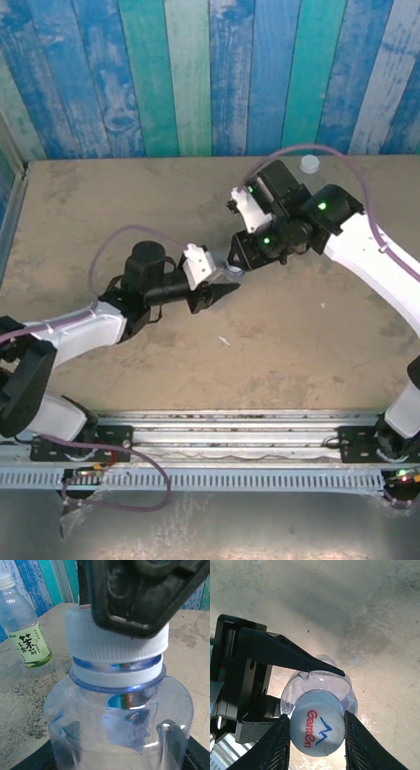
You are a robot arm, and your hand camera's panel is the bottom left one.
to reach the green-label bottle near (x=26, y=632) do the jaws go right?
nope
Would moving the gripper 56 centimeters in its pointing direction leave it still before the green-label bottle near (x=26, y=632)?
nope
